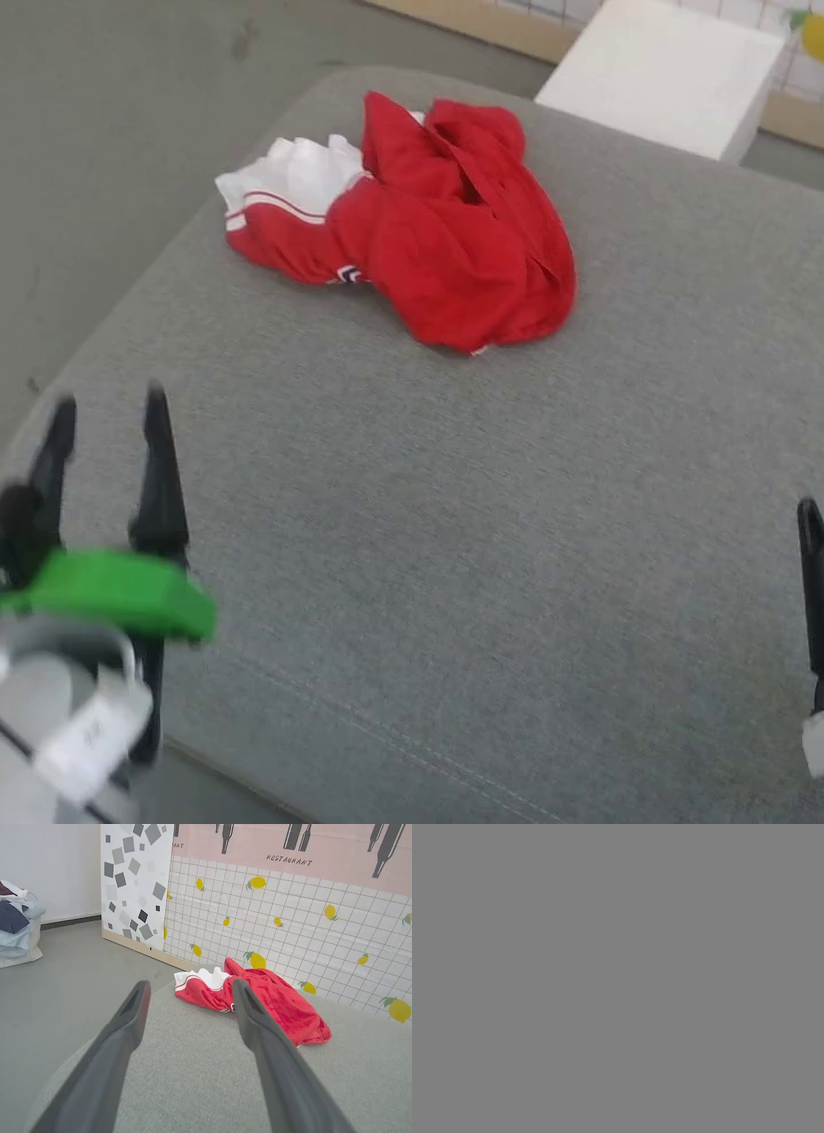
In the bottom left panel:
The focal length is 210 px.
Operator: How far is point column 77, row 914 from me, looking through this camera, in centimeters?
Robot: about 164.8 centimeters
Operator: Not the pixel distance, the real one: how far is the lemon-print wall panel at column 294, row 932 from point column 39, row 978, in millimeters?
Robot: about 1269 millimeters
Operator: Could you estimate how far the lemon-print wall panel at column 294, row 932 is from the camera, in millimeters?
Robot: about 955 millimeters
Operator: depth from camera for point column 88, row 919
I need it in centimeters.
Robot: about 175.9 centimeters
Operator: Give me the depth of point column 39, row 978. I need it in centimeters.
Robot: about 98.6 centimeters
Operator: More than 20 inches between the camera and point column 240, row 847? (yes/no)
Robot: yes
